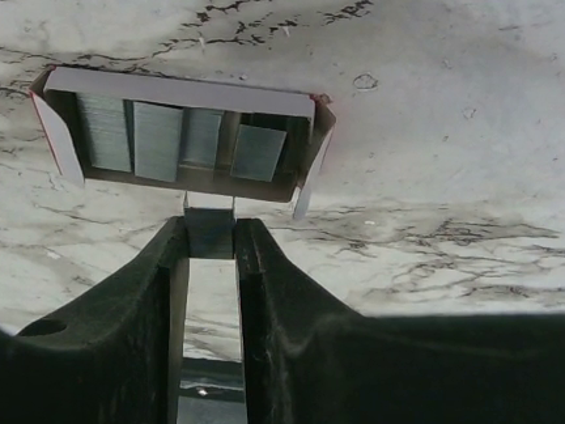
The estimate for the length of the small box is 7.3 centimetres.
The distance between the camera and the small box comes out to 12.5 centimetres.
